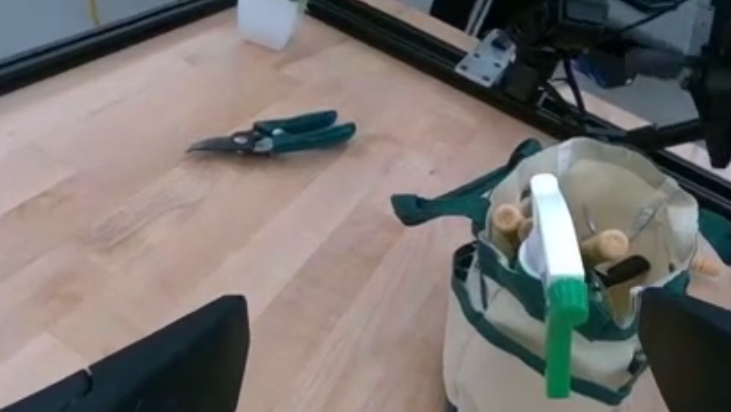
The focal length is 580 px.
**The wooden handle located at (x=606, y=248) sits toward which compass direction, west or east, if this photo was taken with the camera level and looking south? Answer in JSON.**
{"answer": "west"}

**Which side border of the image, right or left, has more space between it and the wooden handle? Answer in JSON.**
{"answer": "left"}

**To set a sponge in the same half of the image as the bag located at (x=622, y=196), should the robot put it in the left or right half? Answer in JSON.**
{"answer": "right"}

